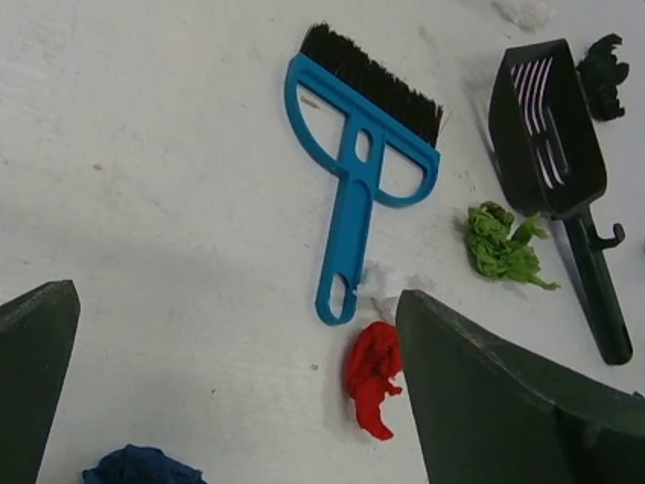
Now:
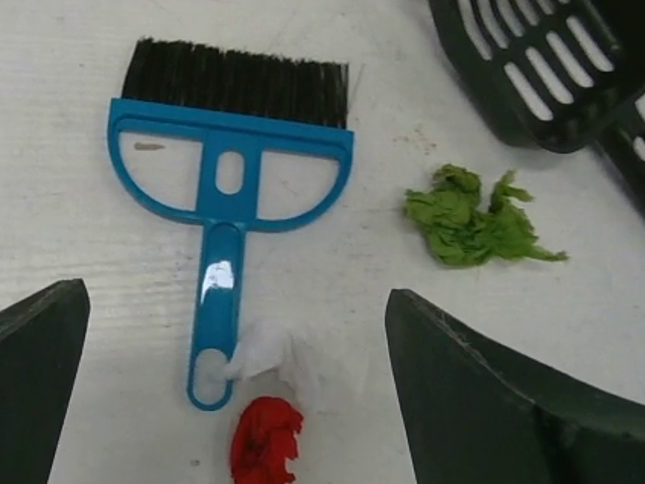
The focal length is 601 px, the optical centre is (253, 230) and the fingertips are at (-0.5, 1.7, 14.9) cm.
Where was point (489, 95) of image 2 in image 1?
[515, 164]
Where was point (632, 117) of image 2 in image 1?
[586, 213]
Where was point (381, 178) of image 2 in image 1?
[445, 196]
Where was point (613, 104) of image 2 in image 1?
[578, 200]
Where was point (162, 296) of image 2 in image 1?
[305, 220]
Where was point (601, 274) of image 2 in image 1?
[555, 316]
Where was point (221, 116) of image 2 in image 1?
[367, 103]
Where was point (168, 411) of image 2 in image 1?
[300, 315]
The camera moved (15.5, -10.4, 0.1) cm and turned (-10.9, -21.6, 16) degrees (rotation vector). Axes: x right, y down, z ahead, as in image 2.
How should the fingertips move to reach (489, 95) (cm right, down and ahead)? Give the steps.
Same point in image 1: (515, 164)
Lens distortion: small
Without the rotation = (515, 164) rotated by (10.9, 21.6, -16) degrees = (822, -131)
Shift in x = 822 − 489 = 333 px
Pixels from centre = 822 − 253 = 569 px
Depth = (focal length × move right − pixels from centre × move ahead) / shift = (601 × 15.5 − 569 × 0.1) / 333 = (9315.5 − 56.9) / 333 = 9258.6 / 333 = 27.8 cm
Right of the camera = (x − centre x) × depth / focal length = (489 − 253) × 27.8 / 601 = 10.9 cm
Down from the camera = (y − centre y) × depth / focal length = (95 − 230) × 27.8 / 601 = -6.2 cm
Offset = (right, down, depth) − fingertips = (10.9, -6.2, 27.8) − (-0.5, 1.7, 14.9) = (11.4, -7.9, 12.9) cm
Between the fingers? no
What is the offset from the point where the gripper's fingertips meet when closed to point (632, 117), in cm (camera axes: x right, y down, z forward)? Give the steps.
Same point in image 1: (586, 213)
Lens distortion: small
Without the rotation = (586, 213) rotated by (10.9, 21.6, -16) degrees = (963, -107)
Shift in x = 963 − 632 = 331 px
Pixels from centre = 963 − 253 = 710 px
Depth = (focal length × move right − pixels from centre × move ahead) / shift = (601 × 15.5 − 710 × 0.1) / 331 = (9315.5 − 71) / 331 = 9244.5 / 331 = 27.9 cm
Right of the camera ≈ 17.8 cm
Down from the camera ≈ -5.3 cm
Offset = (right, down, depth) − fingertips = (17.8, -5.3, 27.9) − (-0.5, 1.7, 14.9) = (18.3, -7.0, 13.0) cm
Between the fingers? no
